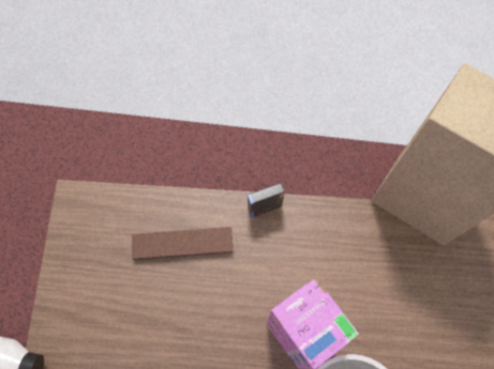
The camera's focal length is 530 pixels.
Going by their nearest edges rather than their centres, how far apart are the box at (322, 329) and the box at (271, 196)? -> 10 centimetres
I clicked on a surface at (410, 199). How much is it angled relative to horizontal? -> 90°
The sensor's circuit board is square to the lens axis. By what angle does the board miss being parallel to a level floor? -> 19°
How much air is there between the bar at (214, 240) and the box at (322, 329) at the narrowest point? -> 8 centimetres
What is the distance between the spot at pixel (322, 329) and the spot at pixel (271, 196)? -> 17 centimetres
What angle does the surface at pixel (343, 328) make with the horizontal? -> 0°
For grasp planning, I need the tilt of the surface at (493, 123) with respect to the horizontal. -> 0°
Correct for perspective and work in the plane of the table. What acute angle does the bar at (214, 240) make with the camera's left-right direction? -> 4°
